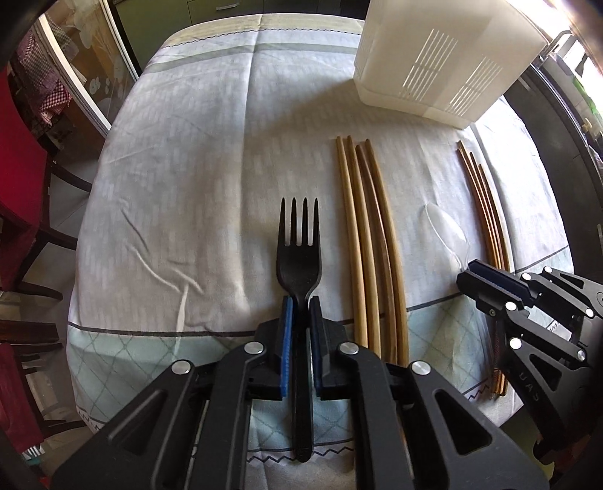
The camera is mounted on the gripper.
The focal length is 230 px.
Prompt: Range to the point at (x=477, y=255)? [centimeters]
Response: 14.7 centimeters.

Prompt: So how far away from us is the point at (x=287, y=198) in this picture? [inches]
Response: 5.7 inches.

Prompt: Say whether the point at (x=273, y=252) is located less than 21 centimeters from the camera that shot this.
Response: Yes.

